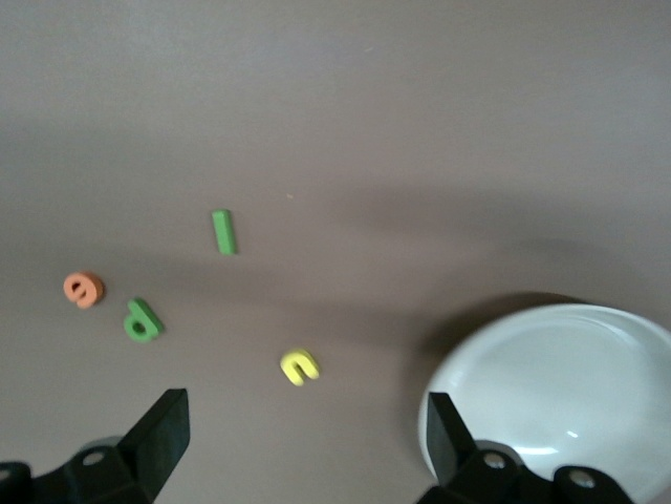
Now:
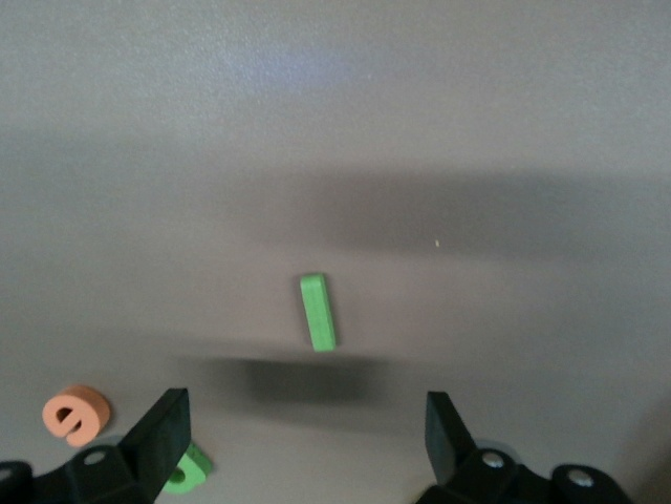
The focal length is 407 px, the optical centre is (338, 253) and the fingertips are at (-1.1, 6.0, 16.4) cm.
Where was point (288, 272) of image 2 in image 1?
[205, 207]
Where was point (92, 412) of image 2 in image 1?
[93, 286]
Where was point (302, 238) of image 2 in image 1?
[214, 189]
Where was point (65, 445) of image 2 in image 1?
[76, 308]
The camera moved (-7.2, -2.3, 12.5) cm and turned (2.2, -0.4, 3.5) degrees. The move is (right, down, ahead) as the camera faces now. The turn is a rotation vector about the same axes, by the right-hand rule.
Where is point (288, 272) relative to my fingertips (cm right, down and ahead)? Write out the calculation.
In image 1: (205, 207)
Lens distortion: small
Corrected for the turn = (205, 207) rotated by (-2.2, 0.4, -3.5) degrees = (206, 231)
Parallax in x = 206 - 288 = -82 px
Pixels from centre = 206 - 338 = -132 px
Depth = (focal length * move right - pixels from centre * move ahead) / parallax = (407 * (-7.2) - (-132) * 12.5) / (-82) = (-2930.4 - (-1650)) / (-82) = -1280.4 / (-82) = 15.6 cm
Right of the camera = (x - centre x) * depth / focal length = (288 - 338) * 15.6 / 407 = -1.9 cm
Down from the camera = (y - centre y) * depth / focal length = (272 - 253) * 15.6 / 407 = 0.7 cm
From the fingertips = (right, down, depth) - fingertips = (-1.9, 0.7, 15.6) - (-1.1, 6.0, 16.4) = (-0.8, -5.3, -0.8) cm
Between the fingers? no
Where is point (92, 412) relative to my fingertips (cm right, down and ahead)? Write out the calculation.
In image 1: (93, 286)
Lens distortion: small
Corrected for the turn = (93, 286) rotated by (-2.2, 0.4, -3.5) degrees = (99, 316)
Parallax in y = 316 - 412 = -96 px
Pixels from centre = 316 - 253 = 63 px
Depth = (focal length * move down - pixels from centre * move ahead) / parallax = (407 * (-2.3) - 63 * 12.5) / (-96) = (-936.1 - 787.5) / (-96) = -1723.6 / (-96) = 18.0 cm
Right of the camera = (x - centre x) * depth / focal length = (92 - 338) * 18.0 / 407 = -10.9 cm
Down from the camera = (y - centre y) * depth / focal length = (412 - 253) * 18.0 / 407 = 7.0 cm
From the fingertips = (right, down, depth) - fingertips = (-10.9, 7.0, 18.0) - (-1.1, 6.0, 16.4) = (-9.8, 1.0, 1.6) cm
Between the fingers? no
